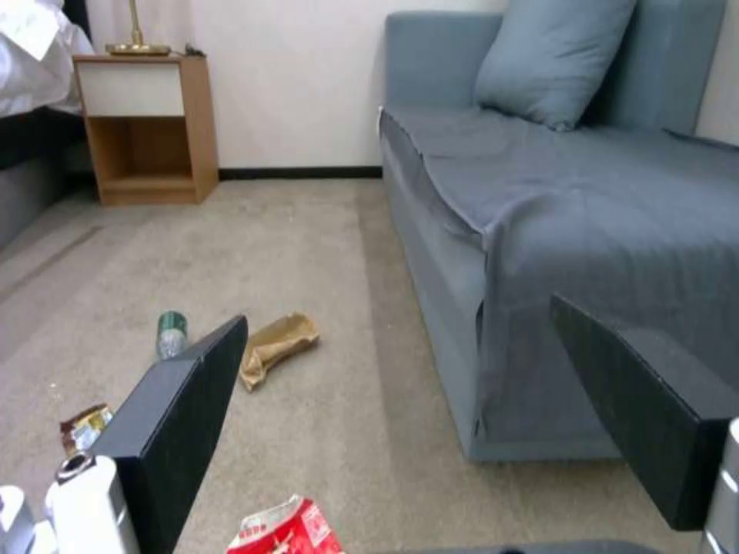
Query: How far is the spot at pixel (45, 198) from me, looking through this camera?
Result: 1492 mm.
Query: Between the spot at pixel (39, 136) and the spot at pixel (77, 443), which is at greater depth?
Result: The spot at pixel (39, 136).
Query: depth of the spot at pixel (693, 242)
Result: 441 mm.
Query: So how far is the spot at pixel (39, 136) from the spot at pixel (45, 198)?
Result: 263 mm.
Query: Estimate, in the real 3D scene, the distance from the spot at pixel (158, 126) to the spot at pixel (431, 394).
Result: 1664 mm.
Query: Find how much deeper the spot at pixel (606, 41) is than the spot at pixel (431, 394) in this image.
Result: 329 mm.
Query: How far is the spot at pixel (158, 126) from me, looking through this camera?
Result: 1759 mm.
